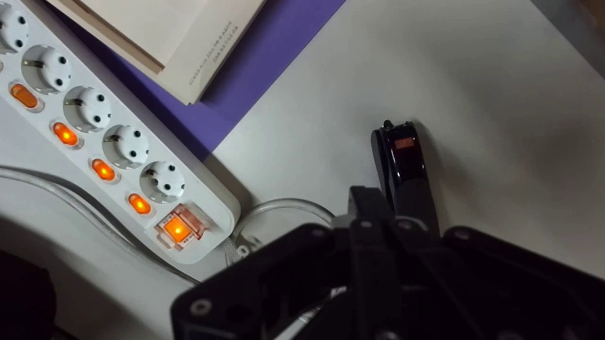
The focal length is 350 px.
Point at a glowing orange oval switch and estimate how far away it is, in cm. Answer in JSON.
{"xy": [142, 207], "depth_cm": 31.0}
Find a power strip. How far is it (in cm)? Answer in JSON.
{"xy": [173, 204], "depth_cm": 30.8}
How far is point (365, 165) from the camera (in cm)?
34.5
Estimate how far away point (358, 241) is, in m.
0.114
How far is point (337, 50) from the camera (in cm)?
31.9
